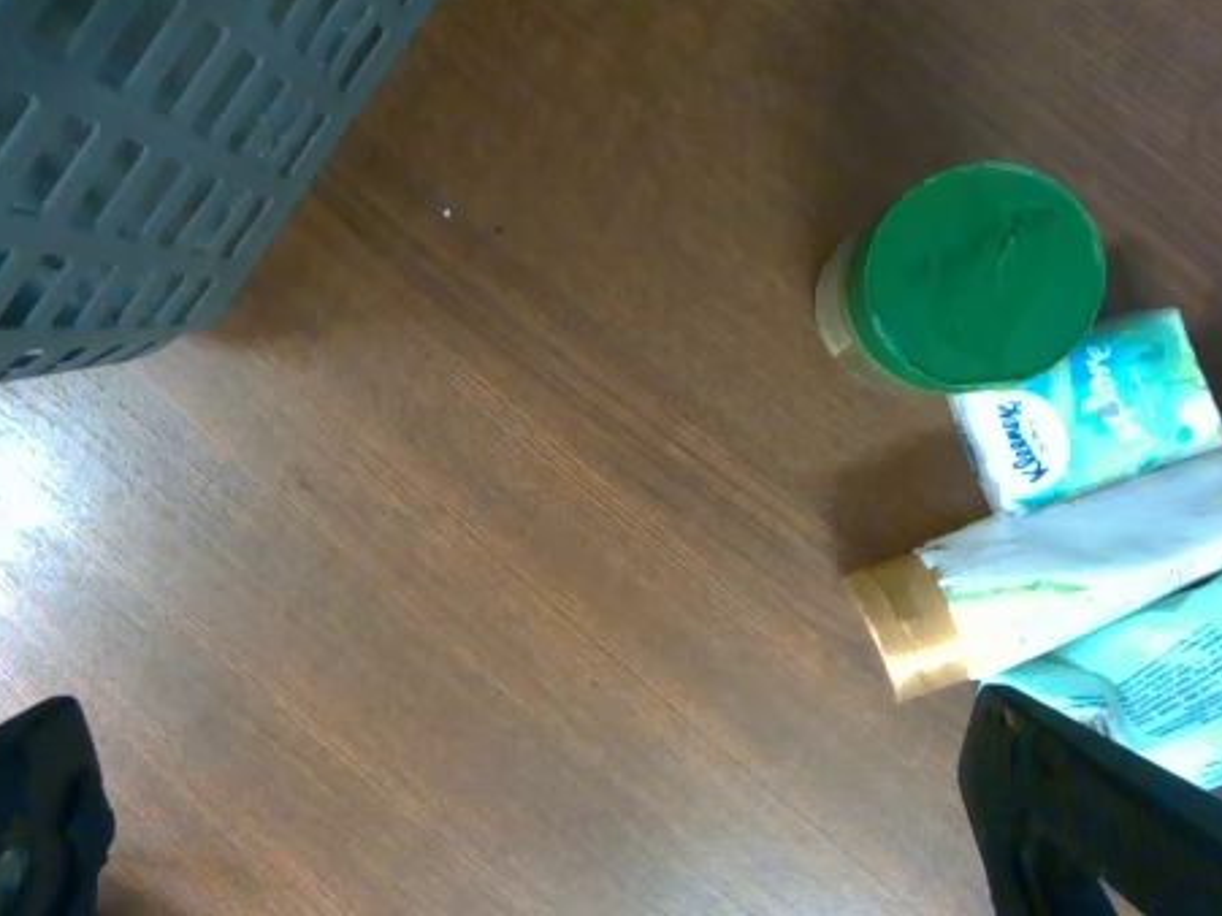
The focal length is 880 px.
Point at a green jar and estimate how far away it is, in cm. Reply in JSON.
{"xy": [957, 294], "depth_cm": 25.1}
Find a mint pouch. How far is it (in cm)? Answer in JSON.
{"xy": [1114, 415], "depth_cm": 29.6}
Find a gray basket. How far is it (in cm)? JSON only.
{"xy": [6, 128], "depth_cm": 18.0}
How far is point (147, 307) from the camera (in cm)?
29.2
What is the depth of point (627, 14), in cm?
34.6
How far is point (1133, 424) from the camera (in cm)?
29.6
